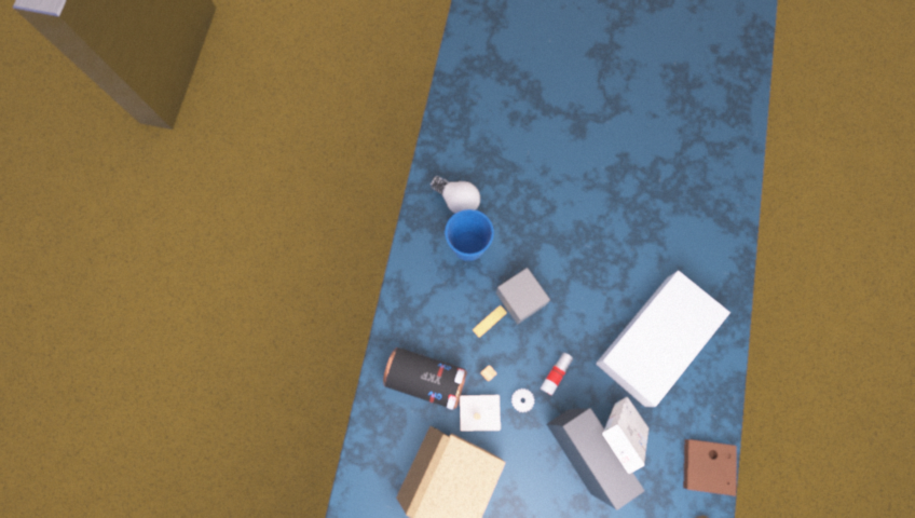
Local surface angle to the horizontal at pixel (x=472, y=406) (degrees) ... 0
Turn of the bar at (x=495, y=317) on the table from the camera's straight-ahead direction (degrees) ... 48
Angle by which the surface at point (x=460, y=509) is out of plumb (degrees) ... 90
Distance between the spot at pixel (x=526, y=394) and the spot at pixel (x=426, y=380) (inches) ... 7
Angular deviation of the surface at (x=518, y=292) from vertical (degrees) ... 90
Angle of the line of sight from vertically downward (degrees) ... 15
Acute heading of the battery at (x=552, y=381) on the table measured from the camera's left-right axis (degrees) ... 57
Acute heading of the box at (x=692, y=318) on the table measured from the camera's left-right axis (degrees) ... 48
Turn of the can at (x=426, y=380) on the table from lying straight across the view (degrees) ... 18
